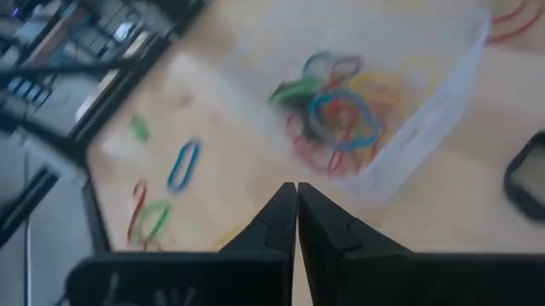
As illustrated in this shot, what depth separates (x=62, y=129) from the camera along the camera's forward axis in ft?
1.804

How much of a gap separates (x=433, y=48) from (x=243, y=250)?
0.907 feet

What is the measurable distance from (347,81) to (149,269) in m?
0.286

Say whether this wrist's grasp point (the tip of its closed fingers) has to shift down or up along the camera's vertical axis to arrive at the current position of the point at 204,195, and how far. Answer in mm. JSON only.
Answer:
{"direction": "down", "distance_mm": 33}

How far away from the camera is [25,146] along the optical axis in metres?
0.478

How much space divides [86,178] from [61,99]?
0.192 meters

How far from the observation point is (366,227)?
0.070 meters

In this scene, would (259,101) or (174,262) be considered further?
(259,101)

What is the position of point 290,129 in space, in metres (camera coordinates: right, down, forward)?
(0.019, -0.024, 0.298)

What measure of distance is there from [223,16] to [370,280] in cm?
54.5

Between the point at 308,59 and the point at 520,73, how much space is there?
0.201m

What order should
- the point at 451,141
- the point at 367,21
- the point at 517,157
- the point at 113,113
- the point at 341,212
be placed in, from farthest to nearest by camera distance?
the point at 113,113 → the point at 367,21 → the point at 451,141 → the point at 517,157 → the point at 341,212

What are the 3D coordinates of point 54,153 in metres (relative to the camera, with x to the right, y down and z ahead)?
(-0.395, 0.002, 0.493)

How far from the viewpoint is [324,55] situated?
1.061ft

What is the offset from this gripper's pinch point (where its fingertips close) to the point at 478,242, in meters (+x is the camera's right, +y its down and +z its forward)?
(0.121, 0.040, 0.066)

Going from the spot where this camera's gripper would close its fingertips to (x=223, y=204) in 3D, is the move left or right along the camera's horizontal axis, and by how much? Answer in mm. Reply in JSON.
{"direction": "left", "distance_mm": 65}

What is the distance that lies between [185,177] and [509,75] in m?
0.343

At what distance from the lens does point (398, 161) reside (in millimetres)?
224

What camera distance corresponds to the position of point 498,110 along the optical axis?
0.202 m

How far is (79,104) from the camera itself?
586 millimetres

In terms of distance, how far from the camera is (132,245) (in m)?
0.354

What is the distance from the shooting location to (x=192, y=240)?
0.304 m

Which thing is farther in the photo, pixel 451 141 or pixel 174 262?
pixel 451 141

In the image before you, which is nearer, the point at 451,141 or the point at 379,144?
the point at 451,141

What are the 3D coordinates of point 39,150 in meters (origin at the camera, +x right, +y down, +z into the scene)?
(-0.411, -0.002, 0.481)

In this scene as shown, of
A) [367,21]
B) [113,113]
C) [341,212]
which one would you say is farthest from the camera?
[113,113]

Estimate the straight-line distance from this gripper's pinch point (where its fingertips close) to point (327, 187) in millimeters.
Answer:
143
